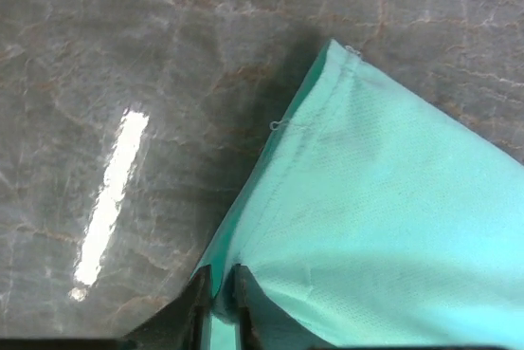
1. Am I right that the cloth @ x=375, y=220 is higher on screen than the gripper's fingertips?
Yes.
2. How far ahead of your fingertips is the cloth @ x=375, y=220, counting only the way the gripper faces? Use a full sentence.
The forward distance from the fingertips along the gripper's pointing direction to the cloth is 4.1 centimetres.
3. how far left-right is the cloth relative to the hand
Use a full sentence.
Seen from the wrist camera, the cloth is offset from the fingertips by 7.7 centimetres right.
